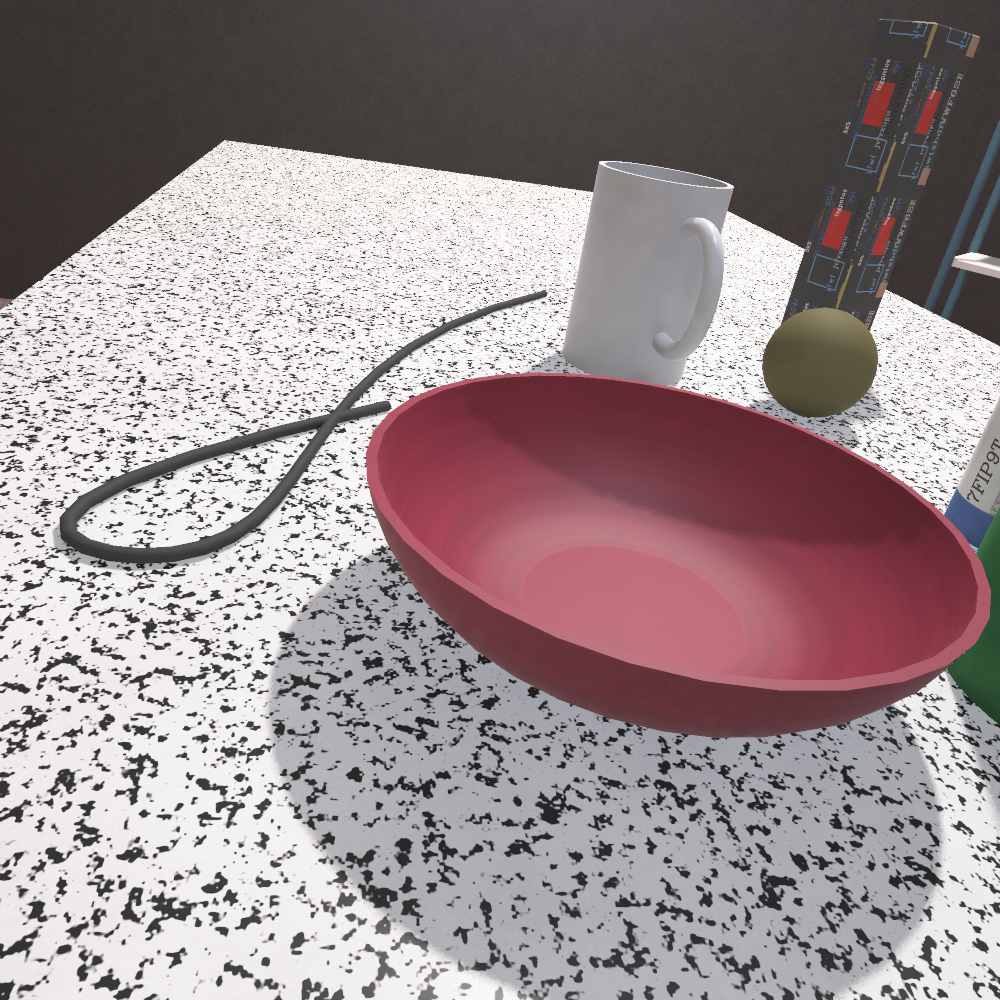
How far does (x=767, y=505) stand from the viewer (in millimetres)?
284

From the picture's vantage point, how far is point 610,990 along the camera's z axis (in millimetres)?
148

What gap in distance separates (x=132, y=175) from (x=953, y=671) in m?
3.193

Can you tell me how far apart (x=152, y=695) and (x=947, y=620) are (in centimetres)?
19.7

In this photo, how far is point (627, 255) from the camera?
0.412 metres

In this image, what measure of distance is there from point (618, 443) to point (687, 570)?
5.6cm

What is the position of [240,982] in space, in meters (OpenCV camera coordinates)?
(-0.044, 0.083, 0.139)

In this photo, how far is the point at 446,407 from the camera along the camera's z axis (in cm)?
26.7

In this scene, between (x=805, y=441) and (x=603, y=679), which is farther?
(x=805, y=441)

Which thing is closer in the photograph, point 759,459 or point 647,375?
point 759,459

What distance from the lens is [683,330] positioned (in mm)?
435

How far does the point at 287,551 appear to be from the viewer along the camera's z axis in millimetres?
254

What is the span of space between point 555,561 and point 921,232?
346.3 centimetres

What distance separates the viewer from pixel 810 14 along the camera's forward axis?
2.754 m

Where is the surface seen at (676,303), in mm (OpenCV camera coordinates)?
(92, -102, 422)

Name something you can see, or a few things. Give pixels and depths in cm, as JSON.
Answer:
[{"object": "box", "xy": [881, 165], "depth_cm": 47.2}]

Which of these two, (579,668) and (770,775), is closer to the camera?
(579,668)

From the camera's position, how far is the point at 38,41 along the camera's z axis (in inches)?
103.71
